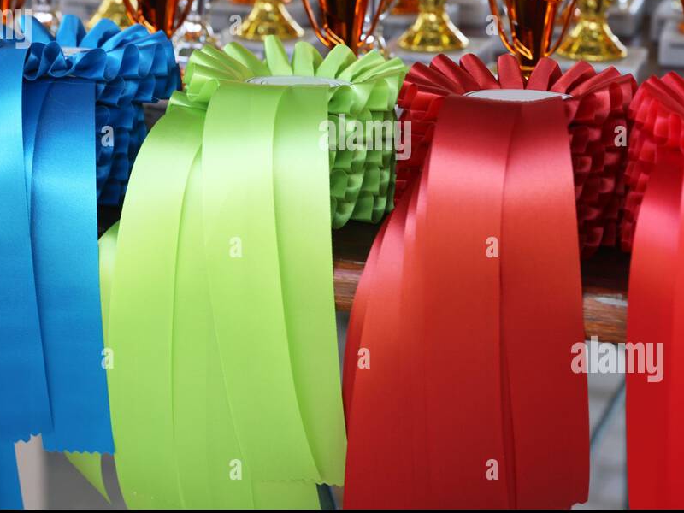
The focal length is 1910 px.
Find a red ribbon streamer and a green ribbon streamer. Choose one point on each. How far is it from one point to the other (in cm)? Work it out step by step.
Red ribbon streamer: at (477, 302), depth ≈ 77.0 cm
Green ribbon streamer: at (239, 282), depth ≈ 79.5 cm
Gap in the image plane ≈ 9.8 cm
Depth gap = 79.5 − 77.0 = 2.5 cm
Total distance = √(gap in the image plane² + depth gap²) = √(9.8² + 2.5²) = 10.1 cm
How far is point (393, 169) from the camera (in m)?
0.854
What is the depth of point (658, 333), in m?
0.763
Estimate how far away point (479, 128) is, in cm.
78.5
